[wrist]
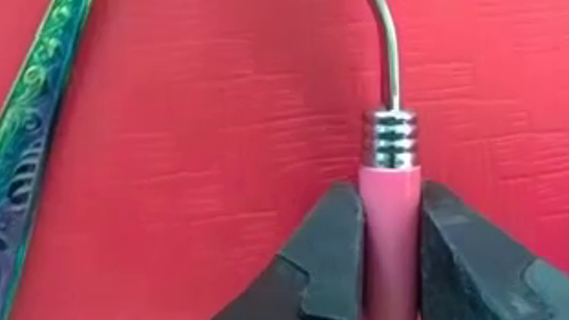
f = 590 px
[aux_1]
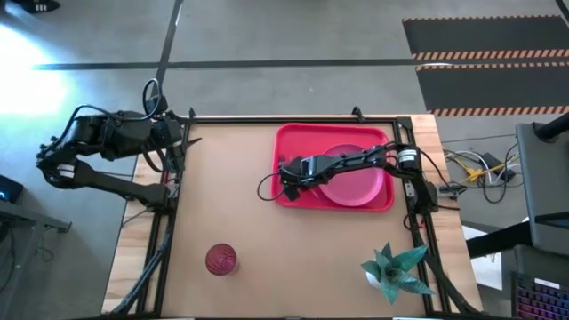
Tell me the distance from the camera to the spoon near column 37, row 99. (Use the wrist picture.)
About 10.4 cm.

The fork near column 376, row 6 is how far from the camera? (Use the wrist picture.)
Depth: 9.6 cm.

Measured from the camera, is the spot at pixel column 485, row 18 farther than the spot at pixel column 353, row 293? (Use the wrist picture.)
Yes.

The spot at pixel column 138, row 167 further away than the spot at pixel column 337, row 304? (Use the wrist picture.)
Yes.

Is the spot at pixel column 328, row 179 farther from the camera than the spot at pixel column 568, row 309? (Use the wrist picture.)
Yes.

